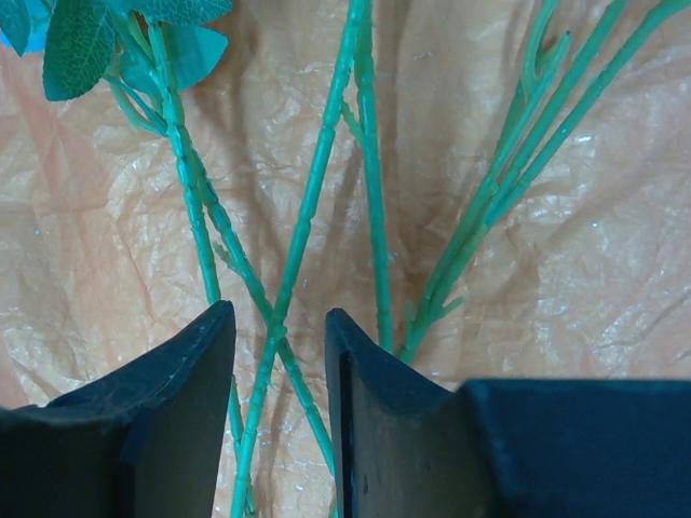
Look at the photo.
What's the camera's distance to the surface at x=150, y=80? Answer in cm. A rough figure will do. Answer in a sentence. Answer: The surface at x=150, y=80 lies at roughly 13 centimeters from the camera.
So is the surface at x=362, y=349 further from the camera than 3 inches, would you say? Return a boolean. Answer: True
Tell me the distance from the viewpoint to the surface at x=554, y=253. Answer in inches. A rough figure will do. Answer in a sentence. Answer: Seen from the camera, the surface at x=554, y=253 lies at a depth of 6 inches.
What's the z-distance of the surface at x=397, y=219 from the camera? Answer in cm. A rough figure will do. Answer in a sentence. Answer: The surface at x=397, y=219 appears at a camera distance of 15 centimeters.
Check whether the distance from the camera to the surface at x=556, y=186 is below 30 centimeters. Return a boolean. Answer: True
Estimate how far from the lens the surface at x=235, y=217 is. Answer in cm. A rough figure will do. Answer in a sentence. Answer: From the viewpoint of this photo, the surface at x=235, y=217 is 17 centimeters away.
